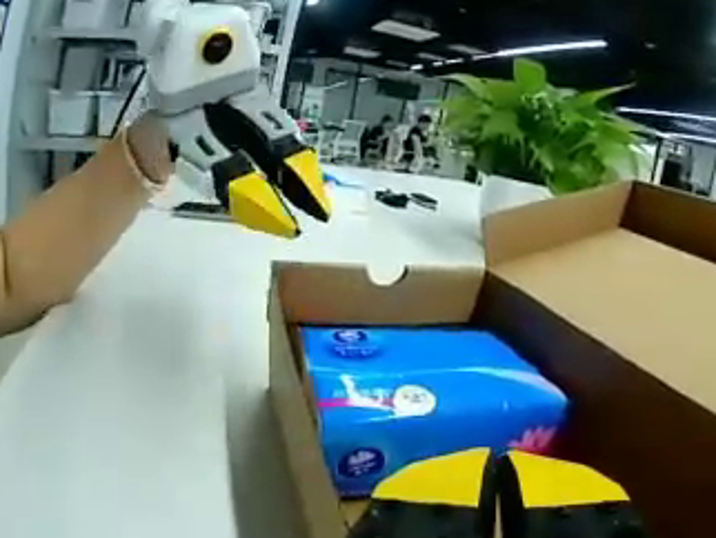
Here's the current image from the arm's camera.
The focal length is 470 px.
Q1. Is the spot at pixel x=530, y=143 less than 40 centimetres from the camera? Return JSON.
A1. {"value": false}

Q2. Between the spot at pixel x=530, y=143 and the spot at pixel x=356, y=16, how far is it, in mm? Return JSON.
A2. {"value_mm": 5314}

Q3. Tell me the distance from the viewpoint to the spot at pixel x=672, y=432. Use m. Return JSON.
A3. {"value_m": 0.165}

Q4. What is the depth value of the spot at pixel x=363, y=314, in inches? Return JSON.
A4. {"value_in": 12.2}

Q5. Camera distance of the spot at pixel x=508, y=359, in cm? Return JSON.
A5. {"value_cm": 26.4}

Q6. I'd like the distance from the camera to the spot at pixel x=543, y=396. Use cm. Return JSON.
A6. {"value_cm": 22.6}

